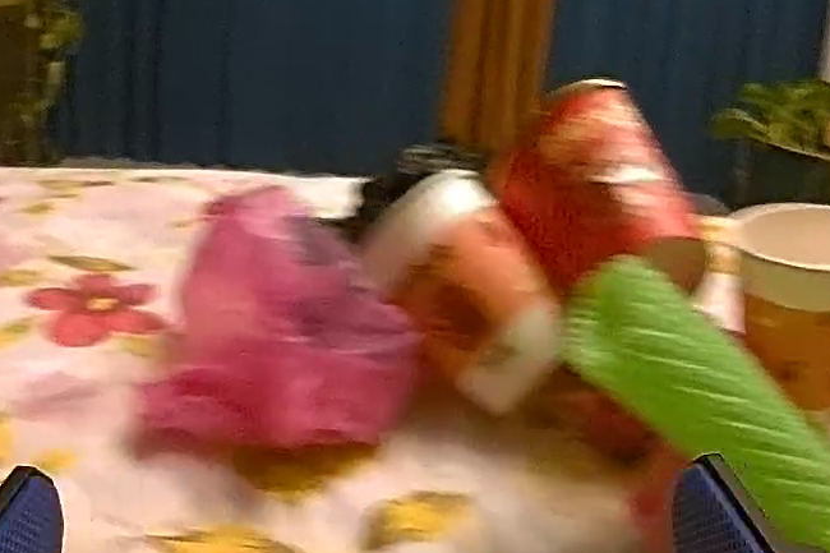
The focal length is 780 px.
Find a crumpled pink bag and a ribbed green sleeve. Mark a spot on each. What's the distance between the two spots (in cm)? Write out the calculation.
Crumpled pink bag: at (282, 330), depth: about 25.0 cm
Ribbed green sleeve: at (729, 406), depth: about 18.9 cm
Gap in the image plane: about 12.5 cm
Depth gap = 25.0 - 18.9 = 6.1 cm
Straight-line distance = sqrt(gap in the image plane^2 + depth gap^2) = sqrt(12.5^2 + 6.1^2) = 13.9 cm
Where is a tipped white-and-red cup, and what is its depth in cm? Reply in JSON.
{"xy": [474, 298], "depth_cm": 28.2}
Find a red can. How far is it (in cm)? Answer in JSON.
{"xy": [602, 189], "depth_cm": 27.3}
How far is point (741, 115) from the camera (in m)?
1.19
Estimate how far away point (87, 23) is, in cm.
287.0
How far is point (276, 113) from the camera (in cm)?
301.5
